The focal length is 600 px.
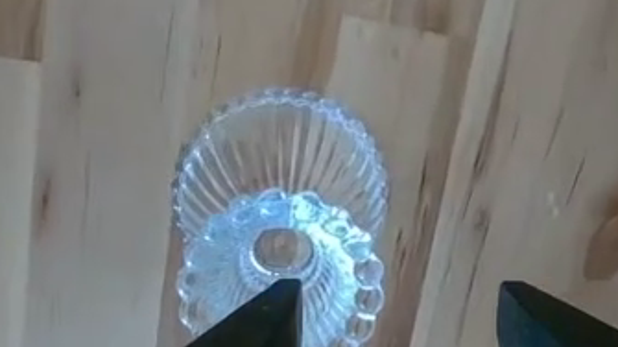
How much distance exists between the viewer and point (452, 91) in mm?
196

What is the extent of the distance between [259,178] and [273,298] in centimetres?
10.1

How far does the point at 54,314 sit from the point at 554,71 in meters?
0.186

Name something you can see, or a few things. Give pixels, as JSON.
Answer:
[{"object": "holder", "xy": [281, 229]}]

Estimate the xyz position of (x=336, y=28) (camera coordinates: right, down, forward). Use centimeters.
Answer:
(0.9, -4.5, 19.1)

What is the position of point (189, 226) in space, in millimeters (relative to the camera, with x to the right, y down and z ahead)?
(-39, 17, 198)

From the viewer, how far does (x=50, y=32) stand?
18.8 centimetres

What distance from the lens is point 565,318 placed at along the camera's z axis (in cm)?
8.3

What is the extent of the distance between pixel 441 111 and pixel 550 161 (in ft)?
0.140

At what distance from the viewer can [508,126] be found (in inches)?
7.81

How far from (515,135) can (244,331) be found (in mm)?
144

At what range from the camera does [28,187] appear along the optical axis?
0.195 meters

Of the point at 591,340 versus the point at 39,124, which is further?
the point at 39,124

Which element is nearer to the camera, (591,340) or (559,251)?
(591,340)

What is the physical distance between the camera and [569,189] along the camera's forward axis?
7.98 inches

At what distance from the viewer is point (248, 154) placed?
0.196m

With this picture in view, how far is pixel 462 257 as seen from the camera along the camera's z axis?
0.205 m
